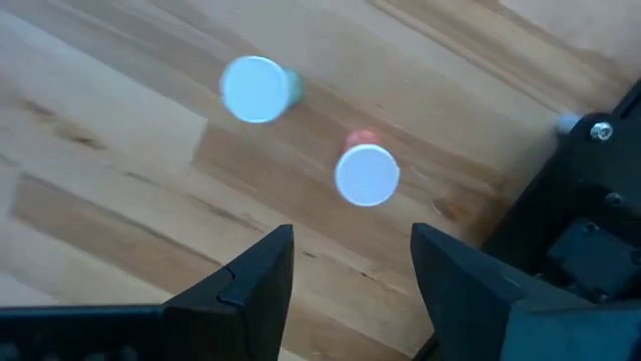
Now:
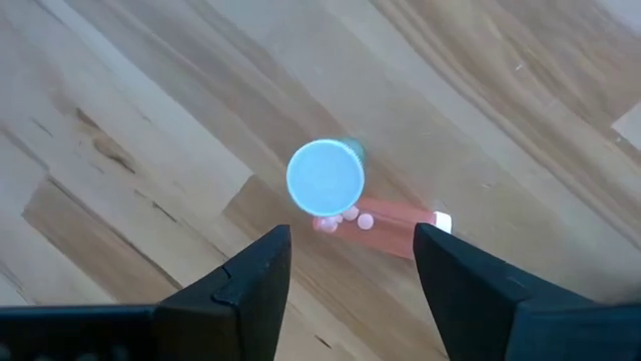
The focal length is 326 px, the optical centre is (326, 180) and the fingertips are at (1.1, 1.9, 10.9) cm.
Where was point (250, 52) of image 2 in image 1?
[177, 11]
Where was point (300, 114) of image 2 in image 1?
[235, 55]
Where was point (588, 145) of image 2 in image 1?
[484, 23]
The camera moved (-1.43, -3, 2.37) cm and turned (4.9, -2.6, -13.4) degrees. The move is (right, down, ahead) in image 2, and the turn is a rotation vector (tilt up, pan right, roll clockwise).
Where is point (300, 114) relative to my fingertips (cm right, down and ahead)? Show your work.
Same point in image 1: (235, 55)
Lens distortion: small
Without the rotation = (235, 55) rotated by (-4.9, 2.6, 13.4) degrees = (280, 72)
Parallax in y = 72 - 114 = -42 px
Pixels from centre = 72 - 180 = -108 px
Depth = (focal length * move down - pixels from centre * move ahead) / parallax = (326 * (-3) - (-108) * 2.37) / (-42) = (-978 - (-255.96)) / (-42) = -722.04 / (-42) = 17.2 cm
Right of the camera = (x - centre x) * depth / focal length = (300 - 326) * 17.2 / 326 = -1.4 cm
Down from the camera = (y - centre y) * depth / focal length = (114 - 180) * 17.2 / 326 = -3.5 cm
From the fingertips = (right, down, depth) - fingertips = (-1.4, -3.5, 17.2) - (1.1, 1.9, 10.9) = (-2.5, -5.4, 6.3) cm
Between the fingers? no
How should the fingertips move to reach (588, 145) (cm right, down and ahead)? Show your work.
Same point in image 1: (484, 23)
Lens distortion: small
Without the rotation = (484, 23) rotated by (-4.9, 2.6, 13.4) degrees = (526, 94)
Parallax in x = 526 - 588 = -62 px
Pixels from centre = 526 - 326 = 200 px
Depth = (focal length * move right - pixels from centre * move ahead) / parallax = (326 * (-1.43) - 200 * 2.37) / (-62) = (-466.18 - 474) / (-62) = -940.18 / (-62) = 15.2 cm
Right of the camera = (x - centre x) * depth / focal length = (588 - 326) * 15.2 / 326 = 12.2 cm
Down from the camera = (y - centre y) * depth / focal length = (145 - 180) * 15.2 / 326 = -1.6 cm
From the fingertips = (right, down, depth) - fingertips = (12.2, -1.6, 15.2) - (1.1, 1.9, 10.9) = (11.1, -3.5, 4.3) cm
Between the fingers? no
